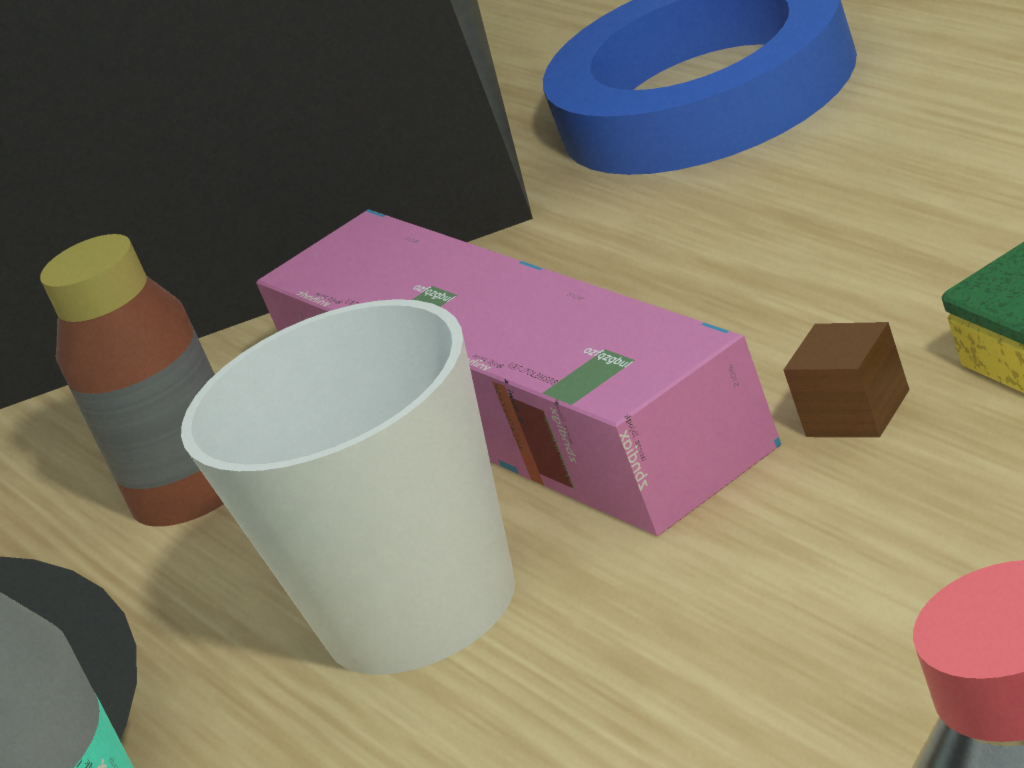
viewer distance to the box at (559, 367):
78.2 cm.
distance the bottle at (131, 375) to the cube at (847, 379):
22.4 cm.
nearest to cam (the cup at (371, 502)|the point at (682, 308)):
The cup at (371, 502).
